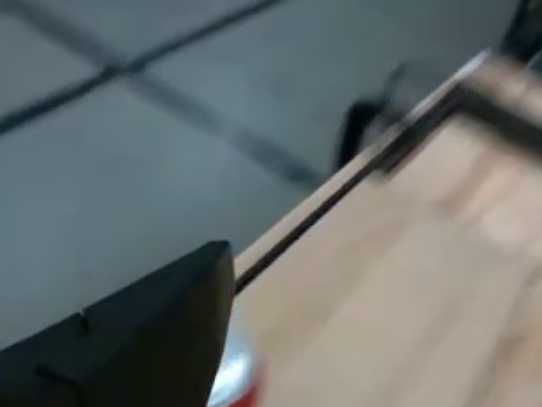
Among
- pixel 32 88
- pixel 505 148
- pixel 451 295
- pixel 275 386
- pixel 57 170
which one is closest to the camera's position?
pixel 275 386

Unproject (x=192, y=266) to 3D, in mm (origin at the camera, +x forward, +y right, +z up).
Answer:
(96, -12, -10)

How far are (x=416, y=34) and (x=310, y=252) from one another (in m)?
2.38

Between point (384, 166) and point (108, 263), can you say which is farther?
point (108, 263)

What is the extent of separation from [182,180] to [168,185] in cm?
4.5

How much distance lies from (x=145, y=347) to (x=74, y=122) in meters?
1.97

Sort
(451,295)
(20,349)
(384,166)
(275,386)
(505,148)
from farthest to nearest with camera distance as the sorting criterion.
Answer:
(505,148)
(384,166)
(451,295)
(275,386)
(20,349)

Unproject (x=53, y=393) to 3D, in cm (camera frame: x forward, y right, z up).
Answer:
(6.1, -2.1, -1.8)

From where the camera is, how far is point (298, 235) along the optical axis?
1.892ft

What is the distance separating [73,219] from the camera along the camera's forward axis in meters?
1.63

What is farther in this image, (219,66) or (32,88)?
(219,66)

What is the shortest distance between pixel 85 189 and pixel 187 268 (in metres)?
1.70

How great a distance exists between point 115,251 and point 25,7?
4.431 ft

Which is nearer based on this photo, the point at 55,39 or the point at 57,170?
the point at 57,170

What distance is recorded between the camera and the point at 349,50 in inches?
97.46

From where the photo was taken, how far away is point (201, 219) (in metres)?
1.67

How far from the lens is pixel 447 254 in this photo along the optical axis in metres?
0.54

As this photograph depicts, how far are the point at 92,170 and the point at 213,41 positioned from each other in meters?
0.89

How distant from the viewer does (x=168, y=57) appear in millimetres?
2262

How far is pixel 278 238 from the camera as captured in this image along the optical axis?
560mm

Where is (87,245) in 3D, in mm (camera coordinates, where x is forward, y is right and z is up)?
(1569, -466, -106)

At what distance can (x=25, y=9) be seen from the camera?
2.38m

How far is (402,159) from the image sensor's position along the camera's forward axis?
28.18 inches
